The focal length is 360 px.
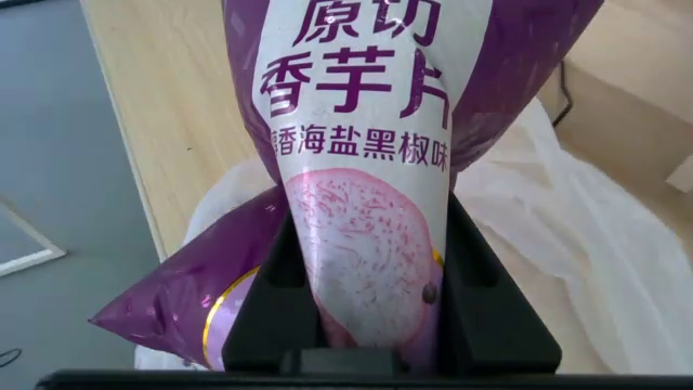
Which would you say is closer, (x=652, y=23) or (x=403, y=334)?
(x=403, y=334)

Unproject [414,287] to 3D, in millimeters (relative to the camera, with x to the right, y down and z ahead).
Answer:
(14, 19, 74)

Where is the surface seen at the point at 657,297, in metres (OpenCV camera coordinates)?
(0.167, 0.055, 0.190)

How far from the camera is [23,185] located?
1.42 m

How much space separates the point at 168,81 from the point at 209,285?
1.351 feet

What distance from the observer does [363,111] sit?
0.243 ft

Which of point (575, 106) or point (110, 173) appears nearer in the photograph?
point (575, 106)

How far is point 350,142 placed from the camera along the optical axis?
0.07m

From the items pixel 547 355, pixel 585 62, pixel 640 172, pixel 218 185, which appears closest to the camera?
pixel 547 355

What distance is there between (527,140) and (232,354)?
252mm

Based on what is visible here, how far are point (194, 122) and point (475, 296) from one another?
38.1cm

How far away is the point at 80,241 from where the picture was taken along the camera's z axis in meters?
1.31

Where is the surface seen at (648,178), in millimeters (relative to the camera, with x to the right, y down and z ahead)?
(284, -16, 334)

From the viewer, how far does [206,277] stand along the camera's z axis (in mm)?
109

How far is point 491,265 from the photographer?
82mm

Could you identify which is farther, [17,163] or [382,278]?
[17,163]

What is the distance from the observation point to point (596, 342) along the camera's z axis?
8.21 inches

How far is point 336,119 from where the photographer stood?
0.07 meters

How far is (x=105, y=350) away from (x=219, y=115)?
1.07m

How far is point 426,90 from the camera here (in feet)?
0.25

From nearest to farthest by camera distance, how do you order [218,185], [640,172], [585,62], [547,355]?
[547,355], [218,185], [640,172], [585,62]

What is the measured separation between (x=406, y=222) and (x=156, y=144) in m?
0.36

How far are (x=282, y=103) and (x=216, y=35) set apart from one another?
1.675 feet
